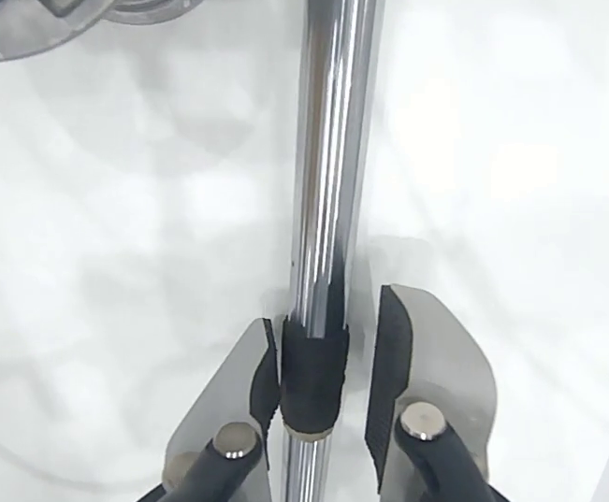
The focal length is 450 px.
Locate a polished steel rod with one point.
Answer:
(324, 89)

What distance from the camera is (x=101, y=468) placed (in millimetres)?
177

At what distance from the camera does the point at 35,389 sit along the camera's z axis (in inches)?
6.53

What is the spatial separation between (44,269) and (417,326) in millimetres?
119

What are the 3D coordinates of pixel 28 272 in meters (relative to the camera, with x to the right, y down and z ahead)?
(-0.089, 0.008, 0.150)

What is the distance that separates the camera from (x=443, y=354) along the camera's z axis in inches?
3.75

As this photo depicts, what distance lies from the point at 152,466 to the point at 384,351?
121 millimetres

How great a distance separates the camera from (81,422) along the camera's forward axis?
0.555 ft

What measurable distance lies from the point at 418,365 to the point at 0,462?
18.1cm

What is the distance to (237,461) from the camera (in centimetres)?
7.9

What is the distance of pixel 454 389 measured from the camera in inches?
3.50

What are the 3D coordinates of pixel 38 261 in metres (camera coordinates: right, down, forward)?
(-0.085, 0.005, 0.148)

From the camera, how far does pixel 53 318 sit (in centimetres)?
15.5

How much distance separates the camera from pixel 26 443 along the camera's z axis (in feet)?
0.575
